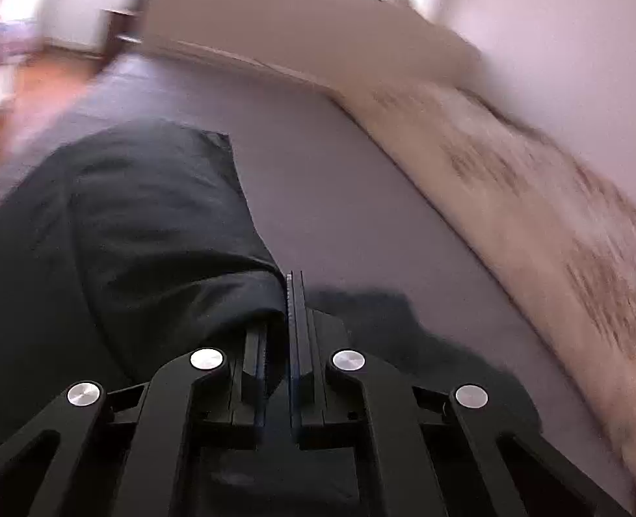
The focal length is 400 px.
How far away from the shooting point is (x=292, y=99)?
5.327ft

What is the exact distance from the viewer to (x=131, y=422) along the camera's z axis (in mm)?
67

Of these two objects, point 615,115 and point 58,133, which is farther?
point 615,115

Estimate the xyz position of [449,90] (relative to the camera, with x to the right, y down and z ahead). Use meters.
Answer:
(0.585, -0.700, 1.546)

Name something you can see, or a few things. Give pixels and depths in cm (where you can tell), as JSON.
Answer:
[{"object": "pale headboard", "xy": [285, 19], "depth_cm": 163.0}, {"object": "dark sleeve", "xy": [155, 239]}]

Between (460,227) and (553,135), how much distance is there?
2.954 feet

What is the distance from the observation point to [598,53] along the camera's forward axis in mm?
1181

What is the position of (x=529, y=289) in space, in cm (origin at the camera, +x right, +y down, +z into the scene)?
(46.5, 8.4, 78.8)

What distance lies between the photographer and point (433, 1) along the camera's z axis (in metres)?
2.22

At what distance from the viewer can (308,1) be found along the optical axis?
1.61 meters

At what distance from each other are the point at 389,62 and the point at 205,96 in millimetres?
1085

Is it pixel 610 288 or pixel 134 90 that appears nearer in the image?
pixel 610 288

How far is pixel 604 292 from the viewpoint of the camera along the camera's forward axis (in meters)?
0.73

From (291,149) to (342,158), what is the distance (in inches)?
7.03

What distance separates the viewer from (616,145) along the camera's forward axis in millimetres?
1153

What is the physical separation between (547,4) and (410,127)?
1.06 meters

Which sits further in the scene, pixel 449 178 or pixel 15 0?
pixel 15 0

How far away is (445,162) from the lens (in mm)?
1209
